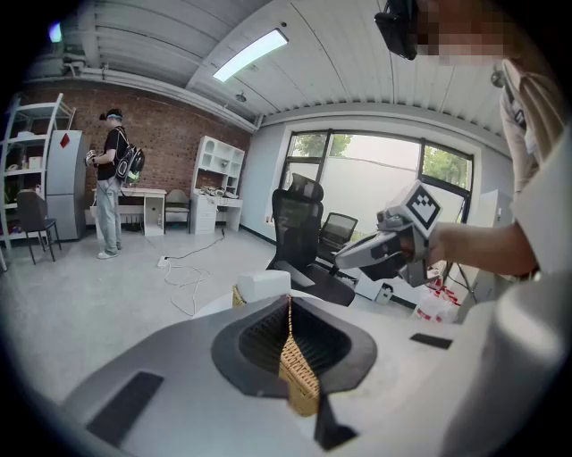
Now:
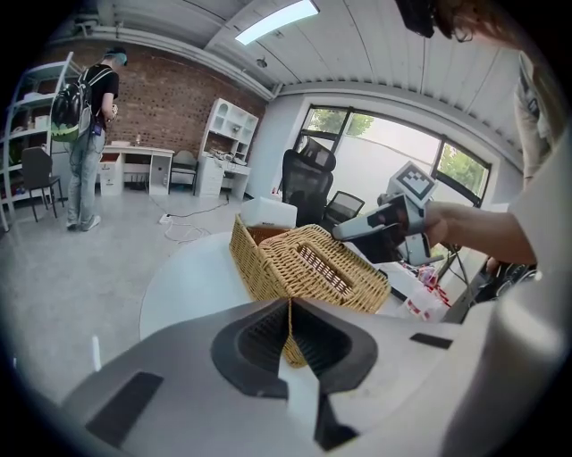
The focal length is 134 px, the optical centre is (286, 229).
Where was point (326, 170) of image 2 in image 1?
[315, 200]
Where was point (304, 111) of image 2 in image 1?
[286, 139]
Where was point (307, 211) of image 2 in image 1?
[304, 246]
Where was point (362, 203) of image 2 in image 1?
[355, 221]
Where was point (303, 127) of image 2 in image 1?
[288, 154]
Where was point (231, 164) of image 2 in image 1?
[223, 199]
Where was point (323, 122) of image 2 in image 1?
[306, 145]
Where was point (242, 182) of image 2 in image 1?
[236, 214]
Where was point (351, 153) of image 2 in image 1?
[337, 175]
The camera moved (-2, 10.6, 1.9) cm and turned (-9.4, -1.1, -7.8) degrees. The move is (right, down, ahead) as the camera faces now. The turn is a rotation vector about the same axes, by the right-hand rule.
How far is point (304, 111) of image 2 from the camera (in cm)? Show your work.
In image 1: (286, 139)
Lens distortion: too large to triangulate
Estimated depth: about 238.7 cm
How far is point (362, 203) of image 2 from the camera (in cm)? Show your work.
In image 1: (355, 221)
Lens distortion: too large to triangulate
Estimated depth: about 185.7 cm
